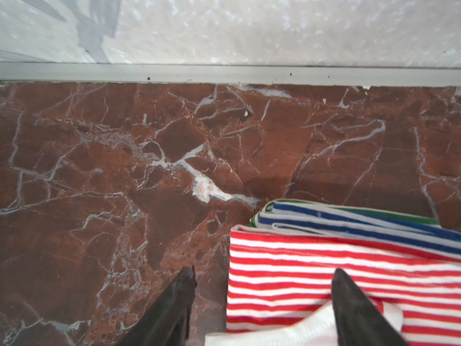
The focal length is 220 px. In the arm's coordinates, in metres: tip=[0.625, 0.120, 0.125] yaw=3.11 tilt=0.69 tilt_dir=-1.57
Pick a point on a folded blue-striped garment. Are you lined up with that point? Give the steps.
Folded blue-striped garment: pixel (377, 229)
Spot straight below the gripper: (264, 247)
Gap right in the picture: about 0.094 m
Gap up in the picture: about 0.012 m
Picture right, in the arm's axes = (cos(yaw), sin(yaw)) = (cos(3.11), sin(3.11)) = (-1.000, 0.032)
Picture up, in the arm's axes = (-sin(yaw), cos(yaw)) = (-0.032, -1.000)
Move = gap right * picture right + gap up * picture up = 0.094 * (-1.000, 0.032) + 0.012 * (-0.032, -1.000) = (-0.094, -0.009) m
Target = tip + move = (0.625, 0.120) + (-0.094, -0.009) = (0.531, 0.111) m
Distance to move = sqrt((-0.094)^2 + (-0.009)^2) = 0.094 m
Lined up (within 0.02 m)? 0.094 >= 0.02, so no
